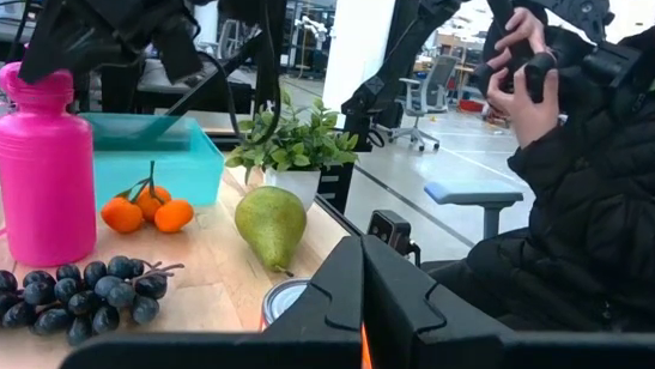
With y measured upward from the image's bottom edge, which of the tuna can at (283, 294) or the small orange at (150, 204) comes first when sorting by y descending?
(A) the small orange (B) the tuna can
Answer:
(A) the small orange
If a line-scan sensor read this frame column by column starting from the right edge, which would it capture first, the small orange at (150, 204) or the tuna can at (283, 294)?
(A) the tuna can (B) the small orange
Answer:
(A) the tuna can
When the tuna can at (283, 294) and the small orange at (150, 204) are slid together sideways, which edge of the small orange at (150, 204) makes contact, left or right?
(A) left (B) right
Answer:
(B) right
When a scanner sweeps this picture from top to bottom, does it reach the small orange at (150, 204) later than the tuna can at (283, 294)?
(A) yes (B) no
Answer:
(B) no
